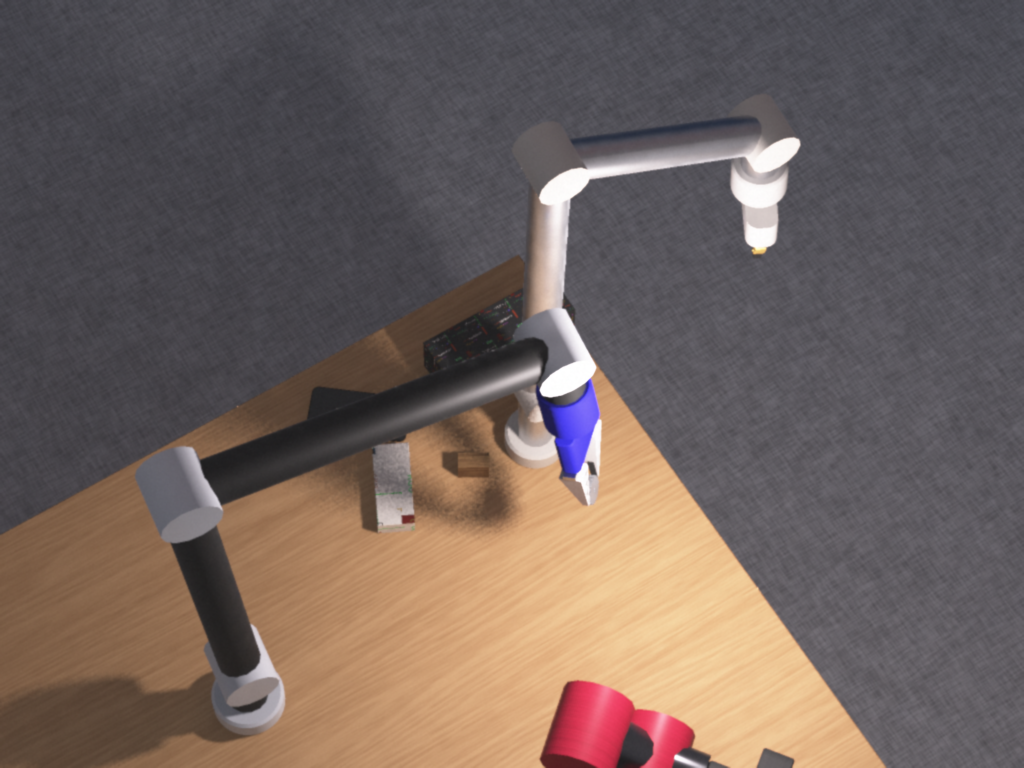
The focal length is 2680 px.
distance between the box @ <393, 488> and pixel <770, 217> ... 2.2 feet
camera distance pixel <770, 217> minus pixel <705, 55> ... -5.8 feet
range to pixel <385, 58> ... 16.8 feet
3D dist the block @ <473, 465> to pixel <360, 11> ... 5.6 feet
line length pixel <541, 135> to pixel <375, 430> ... 1.3 feet
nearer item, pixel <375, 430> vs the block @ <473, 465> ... pixel <375, 430>
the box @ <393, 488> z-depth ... 12.1 feet
